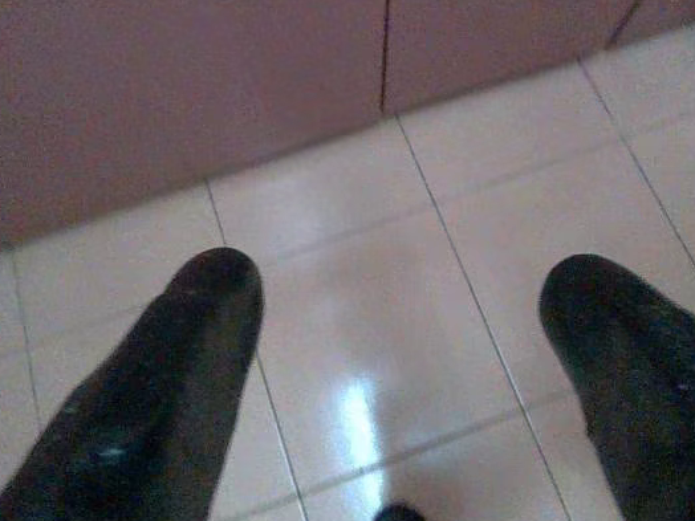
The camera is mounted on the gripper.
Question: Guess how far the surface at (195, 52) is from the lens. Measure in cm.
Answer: 50.9 cm from the camera.

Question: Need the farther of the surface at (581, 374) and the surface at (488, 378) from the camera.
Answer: The surface at (488, 378) is further.

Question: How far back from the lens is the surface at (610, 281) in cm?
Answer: Maybe 8.5 cm.

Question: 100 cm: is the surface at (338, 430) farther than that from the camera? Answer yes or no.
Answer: no

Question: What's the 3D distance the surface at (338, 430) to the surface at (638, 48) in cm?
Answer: Around 74.8 cm.

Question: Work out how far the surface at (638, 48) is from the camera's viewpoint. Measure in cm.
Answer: It's roughly 82.4 cm from the lens.

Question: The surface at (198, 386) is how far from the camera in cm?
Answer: I'd say 7.0 cm.

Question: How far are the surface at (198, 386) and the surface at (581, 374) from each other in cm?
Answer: Straight line: 6.2 cm.

